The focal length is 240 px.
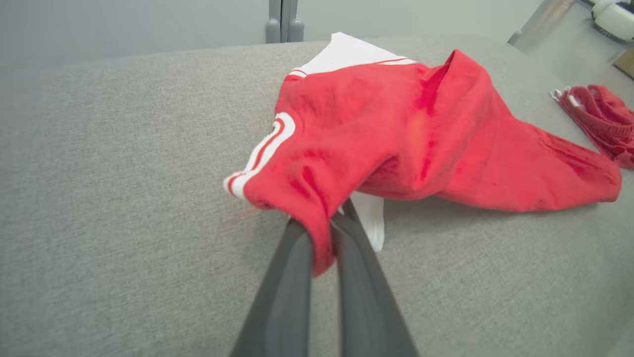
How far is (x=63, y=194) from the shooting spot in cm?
17.0

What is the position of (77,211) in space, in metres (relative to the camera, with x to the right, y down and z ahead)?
(-0.171, 0.030, 0.165)

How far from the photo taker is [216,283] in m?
0.157

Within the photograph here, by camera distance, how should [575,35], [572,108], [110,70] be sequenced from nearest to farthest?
[110,70] < [572,108] < [575,35]

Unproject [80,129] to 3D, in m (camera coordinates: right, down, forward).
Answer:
(-0.207, -0.036, 0.204)

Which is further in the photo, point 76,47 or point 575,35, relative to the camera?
point 575,35

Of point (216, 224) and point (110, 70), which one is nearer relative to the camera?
point (216, 224)

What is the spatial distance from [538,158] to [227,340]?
358 mm

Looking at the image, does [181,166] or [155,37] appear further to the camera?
[155,37]

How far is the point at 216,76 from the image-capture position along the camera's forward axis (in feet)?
0.896

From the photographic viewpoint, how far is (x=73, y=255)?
15.0 cm

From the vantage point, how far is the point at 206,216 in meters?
0.178

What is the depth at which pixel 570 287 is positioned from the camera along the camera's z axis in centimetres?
21.1

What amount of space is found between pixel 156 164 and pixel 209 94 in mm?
96

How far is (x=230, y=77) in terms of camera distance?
275 millimetres

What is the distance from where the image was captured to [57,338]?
0.127 metres

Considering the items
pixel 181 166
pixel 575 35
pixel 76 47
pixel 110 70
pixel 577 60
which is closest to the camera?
pixel 181 166

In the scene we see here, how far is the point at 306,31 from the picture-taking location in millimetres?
694

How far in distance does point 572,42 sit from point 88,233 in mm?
2994

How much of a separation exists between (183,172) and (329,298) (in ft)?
0.486

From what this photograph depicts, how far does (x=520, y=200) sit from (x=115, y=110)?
15.78 inches

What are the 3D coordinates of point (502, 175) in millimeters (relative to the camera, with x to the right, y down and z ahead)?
(187, 6, 237)

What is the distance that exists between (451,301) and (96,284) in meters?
0.245
